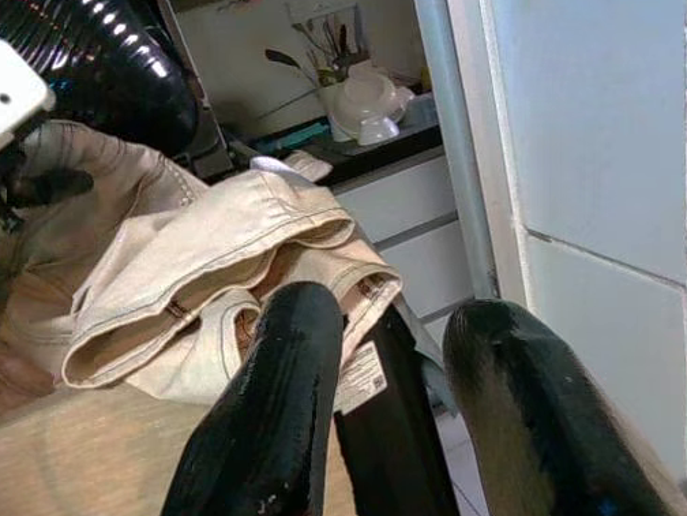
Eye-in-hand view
Input: Tell me the distance between pixel x=466, y=356 and pixel x=190, y=93. Measure in centimetres.
Output: 66.3 centimetres
Input: Is it pixel x=466, y=356 or pixel x=559, y=228 that's closer to the camera?
Output: pixel x=466, y=356
Input: What depth does the camera see pixel x=525, y=88 at? Measure in centimetres.
Output: 29.0 centimetres
Input: Is pixel x=93, y=161 more remote from the camera than pixel x=190, y=93?
Output: no
Input: Determine whether pixel x=102, y=32 is located at a distance greater than 200 centimetres from the camera.
Output: no
Input: Is the gap between the camera and pixel x=151, y=453 smaller than 50 centimetres?
Output: yes
